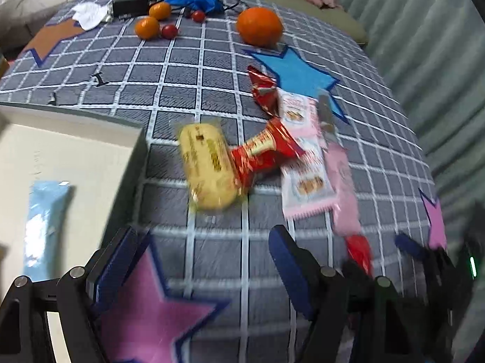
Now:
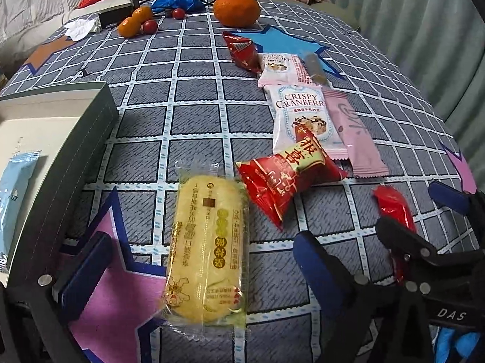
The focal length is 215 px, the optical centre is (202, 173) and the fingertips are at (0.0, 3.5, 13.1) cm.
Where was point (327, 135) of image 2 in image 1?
[323, 191]
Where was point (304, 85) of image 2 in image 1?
[314, 142]
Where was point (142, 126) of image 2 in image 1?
[170, 167]
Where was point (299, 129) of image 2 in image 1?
[302, 189]
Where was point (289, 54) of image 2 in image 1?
[306, 98]
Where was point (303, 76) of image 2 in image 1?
[315, 129]
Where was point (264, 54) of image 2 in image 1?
[284, 94]
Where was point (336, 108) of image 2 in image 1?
[335, 168]
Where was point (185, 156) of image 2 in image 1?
[211, 207]
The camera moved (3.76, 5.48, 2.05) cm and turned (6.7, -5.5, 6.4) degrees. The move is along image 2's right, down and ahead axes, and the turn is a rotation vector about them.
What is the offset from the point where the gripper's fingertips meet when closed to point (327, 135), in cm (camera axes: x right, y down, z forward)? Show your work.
Same point in image 1: (323, 191)
Lens distortion: too large to triangulate
Depth by eye ≈ 13.4 cm
Right of the camera ≈ 8.9 cm
Down from the camera ≈ -2.7 cm
From the fingertips = (right, down, depth) - fingertips = (8.9, -2.7, 13.4) - (0.0, 3.5, 13.1) = (8.9, -6.2, 0.3) cm
If I closed now, would that point be between the fingertips? no
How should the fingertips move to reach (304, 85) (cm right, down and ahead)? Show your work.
Same point in image 1: (314, 142)
Lens distortion: too large to triangulate
Depth by eye ≈ 16.1 cm
Right of the camera ≈ 8.9 cm
Down from the camera ≈ -7.6 cm
From the fingertips = (right, down, depth) - fingertips = (8.9, -7.6, 16.1) - (0.0, 3.5, 13.1) = (8.9, -11.1, 3.0) cm
If I closed now, would that point be between the fingertips? no
